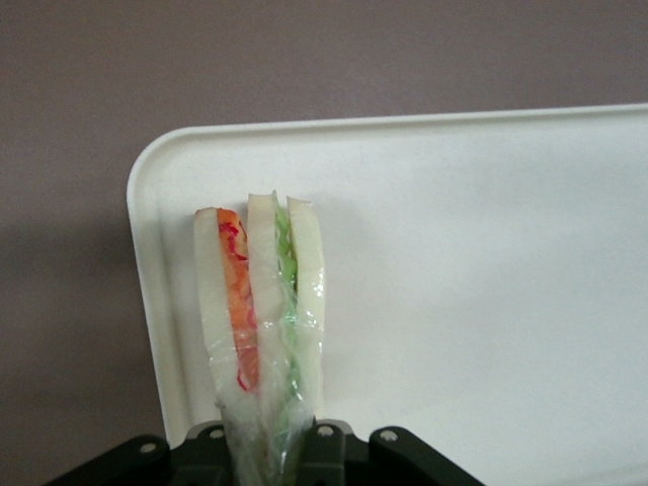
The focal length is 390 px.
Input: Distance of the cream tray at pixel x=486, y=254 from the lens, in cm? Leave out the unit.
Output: 23.5
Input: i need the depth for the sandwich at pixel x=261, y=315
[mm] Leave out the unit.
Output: 134
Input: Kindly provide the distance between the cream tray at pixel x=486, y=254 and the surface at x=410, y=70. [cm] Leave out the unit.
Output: 11.5
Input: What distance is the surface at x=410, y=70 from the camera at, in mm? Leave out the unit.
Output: 214
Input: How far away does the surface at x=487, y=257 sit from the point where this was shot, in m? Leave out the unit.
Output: 0.235
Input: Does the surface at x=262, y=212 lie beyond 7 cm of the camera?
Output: Yes
